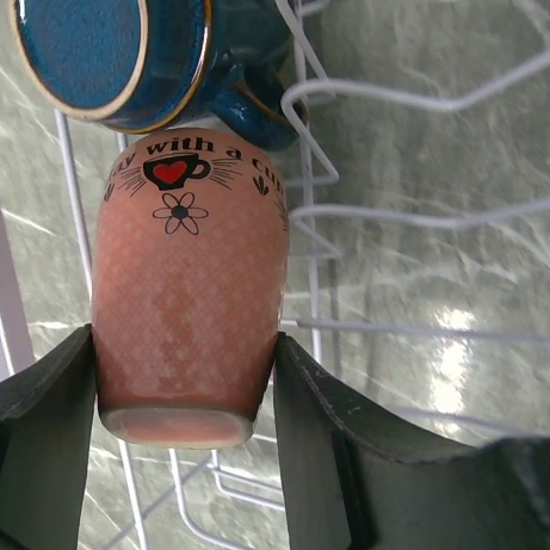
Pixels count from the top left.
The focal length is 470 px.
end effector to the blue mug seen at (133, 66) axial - 4.0 centimeters
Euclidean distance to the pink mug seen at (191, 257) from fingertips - 3.7 centimeters
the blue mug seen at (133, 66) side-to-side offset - 1.5 centimeters to the left
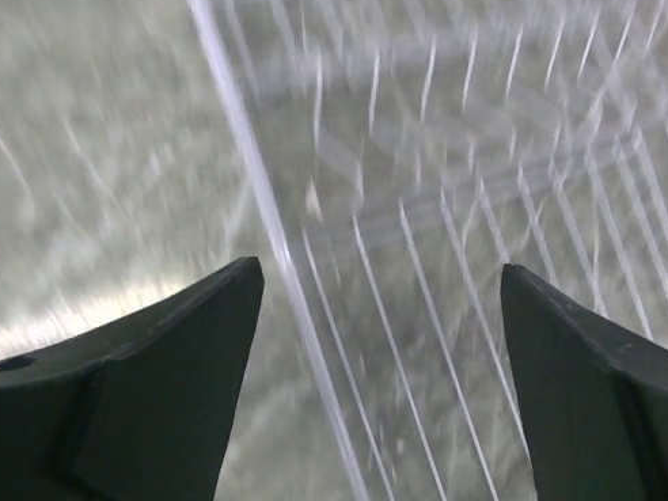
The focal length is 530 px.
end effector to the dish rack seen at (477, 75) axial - 24.7 centimeters
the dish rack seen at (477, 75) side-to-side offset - 5.9 centimeters to the right
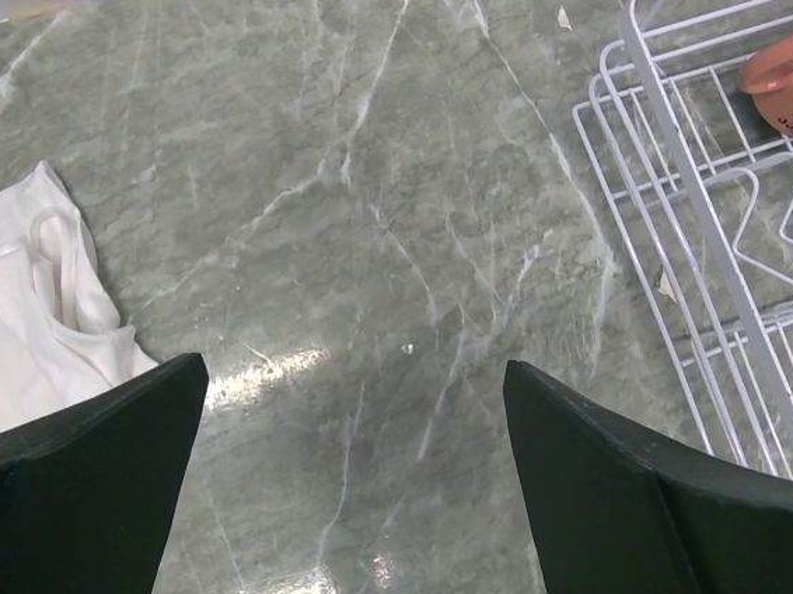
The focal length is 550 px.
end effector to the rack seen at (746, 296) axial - 7.8 centimeters
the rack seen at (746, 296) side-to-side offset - 17.0 centimeters to the right
